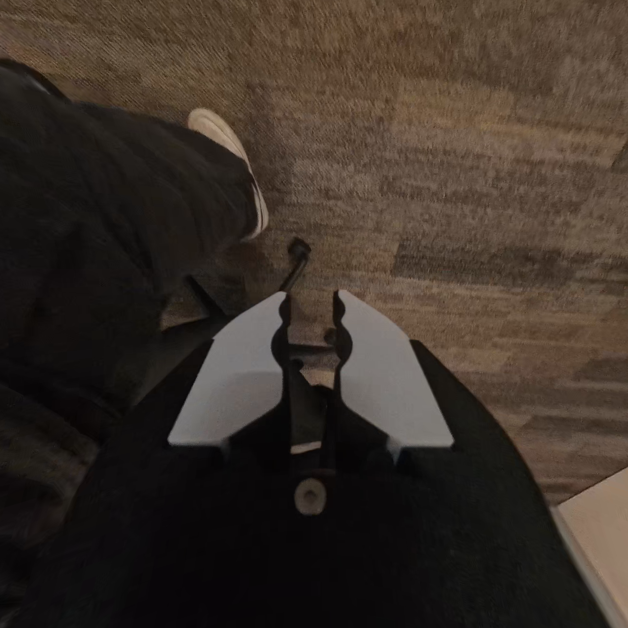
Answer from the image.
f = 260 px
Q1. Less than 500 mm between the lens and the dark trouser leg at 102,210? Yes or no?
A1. yes

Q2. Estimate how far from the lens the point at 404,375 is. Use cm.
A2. about 8.0 cm

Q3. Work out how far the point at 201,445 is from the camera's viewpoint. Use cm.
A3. about 6.1 cm

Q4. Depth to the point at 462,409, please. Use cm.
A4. about 7.0 cm

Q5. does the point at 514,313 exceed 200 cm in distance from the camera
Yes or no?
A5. no

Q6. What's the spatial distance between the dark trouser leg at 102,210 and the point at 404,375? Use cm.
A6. about 27.7 cm

